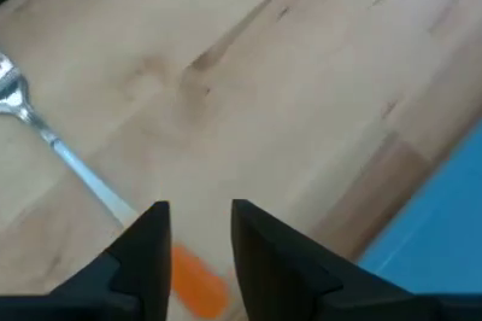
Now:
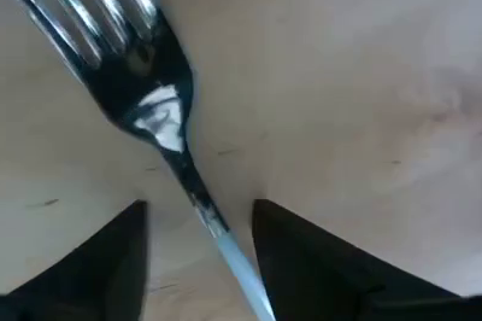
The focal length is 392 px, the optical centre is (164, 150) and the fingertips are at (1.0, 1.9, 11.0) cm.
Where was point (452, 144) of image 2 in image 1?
[151, 83]
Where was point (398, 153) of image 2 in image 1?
[128, 94]
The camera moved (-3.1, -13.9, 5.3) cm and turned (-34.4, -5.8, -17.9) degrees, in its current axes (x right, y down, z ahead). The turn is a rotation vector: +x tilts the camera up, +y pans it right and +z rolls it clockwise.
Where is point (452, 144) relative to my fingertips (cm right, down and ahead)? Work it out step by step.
Match in image 1: (151, 83)
Lens distortion: small
Corrected for the turn = (151, 83) rotated by (34.4, 5.8, 17.9) degrees = (270, -220)
Shift in y = -220 - 144 = -364 px
Pixels from centre = -220 - 150 = -370 px
Depth = (focal length × move down - pixels from centre × move ahead) / shift = (392 × (-13.9) - (-370) × 5.3) / (-364) = (-5448.8 - (-1961)) / (-364) = -3487.8 / (-364) = 9.6 cm
Right of the camera ≈ 7.2 cm
Down from the camera ≈ -0.1 cm
Offset = (right, down, depth) - fingertips = (7.2, -0.1, 9.6) - (1.0, 1.9, 11.0) = (6.2, -2.0, -1.4) cm
Between the fingers? no
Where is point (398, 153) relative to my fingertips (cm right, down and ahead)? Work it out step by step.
Match in image 1: (128, 94)
Lens distortion: small
Corrected for the turn = (128, 94) rotated by (34.4, 5.8, 17.9) degrees = (235, -210)
Shift in y = -210 - 153 = -363 px
Pixels from centre = -210 - 150 = -360 px
Depth = (focal length × move down - pixels from centre × move ahead) / shift = (392 × (-13.9) - (-360) × 5.3) / (-363) = (-5448.8 - (-1908)) / (-363) = -3540.8 / (-363) = 9.8 cm
Right of the camera = (x - centre x) × depth / focal length = (398 - 164) × 9.8 / 392 = 5.9 cm
Down from the camera = (y - centre y) × depth / focal length = (153 - 150) × 9.8 / 392 = 0.1 cm
Offset = (right, down, depth) - fingertips = (5.9, 0.1, 9.8) - (1.0, 1.9, 11.0) = (4.9, -1.8, -1.2) cm
Between the fingers? no
